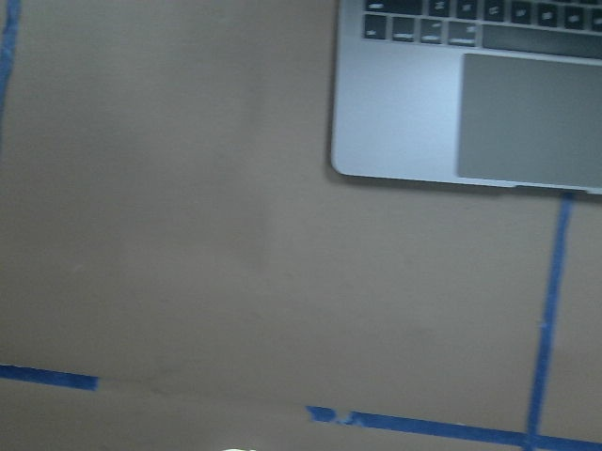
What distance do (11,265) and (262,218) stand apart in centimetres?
17.4

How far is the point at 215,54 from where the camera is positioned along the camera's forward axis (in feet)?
0.98

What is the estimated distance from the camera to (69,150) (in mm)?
298

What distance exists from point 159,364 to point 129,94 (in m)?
0.19

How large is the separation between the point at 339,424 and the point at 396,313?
0.09m

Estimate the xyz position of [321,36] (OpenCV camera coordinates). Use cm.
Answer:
(1.4, -13.2, 30.1)

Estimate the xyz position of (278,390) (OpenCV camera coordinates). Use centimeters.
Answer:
(-1.6, 11.2, 30.2)

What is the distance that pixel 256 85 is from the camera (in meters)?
0.30

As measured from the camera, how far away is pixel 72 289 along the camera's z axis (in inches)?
11.75

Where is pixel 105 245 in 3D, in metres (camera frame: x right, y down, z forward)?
(-0.134, 0.012, 0.299)

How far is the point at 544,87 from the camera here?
302 mm

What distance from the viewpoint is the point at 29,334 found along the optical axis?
11.73 inches

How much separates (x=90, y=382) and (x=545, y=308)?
318 millimetres

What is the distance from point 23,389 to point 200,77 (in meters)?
0.25

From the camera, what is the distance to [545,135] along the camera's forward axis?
302mm

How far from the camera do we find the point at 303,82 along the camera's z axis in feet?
0.99

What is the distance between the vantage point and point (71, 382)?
0.980 ft

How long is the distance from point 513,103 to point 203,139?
21.4 centimetres
